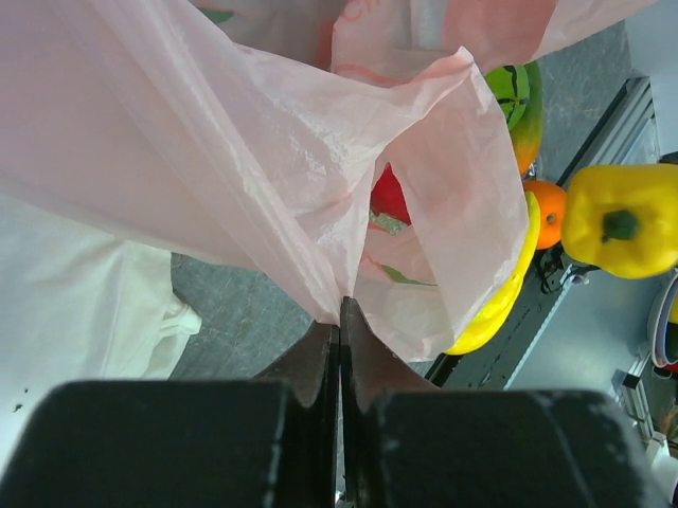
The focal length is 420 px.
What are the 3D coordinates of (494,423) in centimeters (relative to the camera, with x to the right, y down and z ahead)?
(1.1, 1.3, 3.1)

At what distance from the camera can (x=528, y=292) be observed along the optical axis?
1.821 ft

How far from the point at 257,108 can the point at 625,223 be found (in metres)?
0.23

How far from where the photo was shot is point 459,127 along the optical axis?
0.17 meters

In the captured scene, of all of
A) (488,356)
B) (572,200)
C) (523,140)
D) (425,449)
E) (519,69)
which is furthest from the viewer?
(488,356)

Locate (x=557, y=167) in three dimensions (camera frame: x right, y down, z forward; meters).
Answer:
(0.287, -0.118, 0.556)

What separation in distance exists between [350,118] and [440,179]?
52 millimetres

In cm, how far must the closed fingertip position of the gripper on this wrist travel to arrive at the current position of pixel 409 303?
3.9

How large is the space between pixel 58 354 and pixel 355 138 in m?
0.18

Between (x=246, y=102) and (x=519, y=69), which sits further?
(x=519, y=69)

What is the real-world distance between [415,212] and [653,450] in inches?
44.14

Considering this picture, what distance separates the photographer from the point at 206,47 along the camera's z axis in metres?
0.13

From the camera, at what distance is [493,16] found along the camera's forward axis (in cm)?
23.7

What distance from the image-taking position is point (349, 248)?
0.14 meters

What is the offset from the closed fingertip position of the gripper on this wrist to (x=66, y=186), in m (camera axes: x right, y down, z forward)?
(-0.111, -0.046, 0.016)

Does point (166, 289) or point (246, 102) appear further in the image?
point (166, 289)

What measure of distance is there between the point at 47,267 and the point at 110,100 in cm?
9.7

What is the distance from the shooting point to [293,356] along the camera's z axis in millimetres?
93

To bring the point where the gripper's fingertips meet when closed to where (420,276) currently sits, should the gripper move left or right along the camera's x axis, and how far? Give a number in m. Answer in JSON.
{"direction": "right", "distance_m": 0.034}

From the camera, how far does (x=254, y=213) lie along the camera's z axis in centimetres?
12.5

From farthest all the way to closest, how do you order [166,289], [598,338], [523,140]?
[598,338]
[523,140]
[166,289]

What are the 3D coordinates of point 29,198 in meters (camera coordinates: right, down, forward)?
(-0.141, -0.026, 0.184)

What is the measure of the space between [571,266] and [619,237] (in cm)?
39.4

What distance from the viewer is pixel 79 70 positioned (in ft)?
0.50

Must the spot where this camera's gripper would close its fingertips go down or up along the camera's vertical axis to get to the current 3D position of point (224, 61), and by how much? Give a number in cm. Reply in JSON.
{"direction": "up", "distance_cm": 7.9}

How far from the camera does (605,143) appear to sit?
625mm

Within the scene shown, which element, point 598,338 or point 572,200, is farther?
point 598,338
